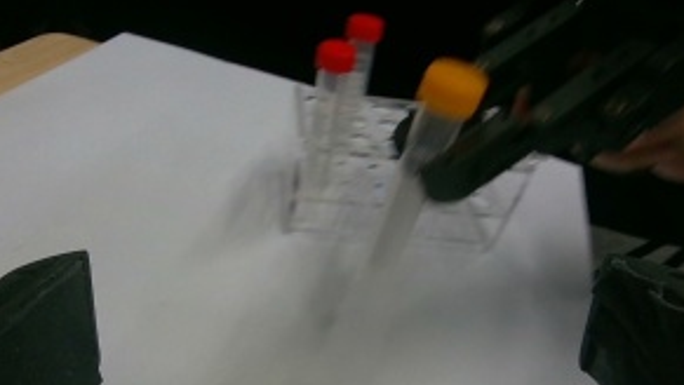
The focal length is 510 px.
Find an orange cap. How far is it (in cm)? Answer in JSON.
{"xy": [454, 83], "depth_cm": 17.3}
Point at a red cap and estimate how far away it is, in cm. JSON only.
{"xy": [365, 24], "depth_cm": 32.0}
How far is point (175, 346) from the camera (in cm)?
27.4
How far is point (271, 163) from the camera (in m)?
0.420
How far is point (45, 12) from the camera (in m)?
1.329
